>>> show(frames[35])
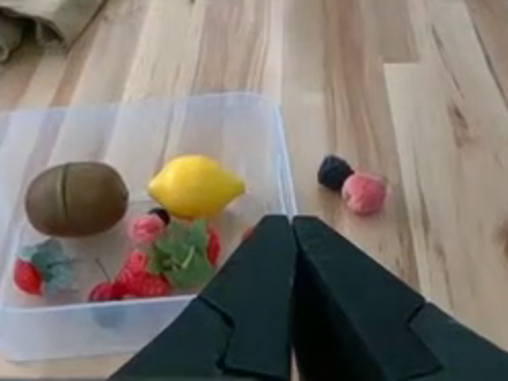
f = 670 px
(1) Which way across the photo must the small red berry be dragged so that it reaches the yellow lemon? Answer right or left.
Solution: Right
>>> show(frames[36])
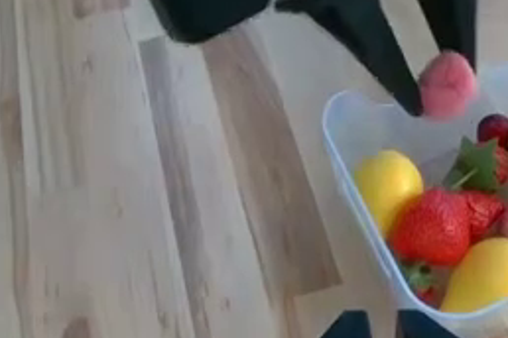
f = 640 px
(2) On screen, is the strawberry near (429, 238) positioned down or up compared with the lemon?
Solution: Down
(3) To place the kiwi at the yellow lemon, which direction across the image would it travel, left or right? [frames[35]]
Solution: Right
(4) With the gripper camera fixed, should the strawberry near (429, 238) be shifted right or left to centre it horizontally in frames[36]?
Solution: Left
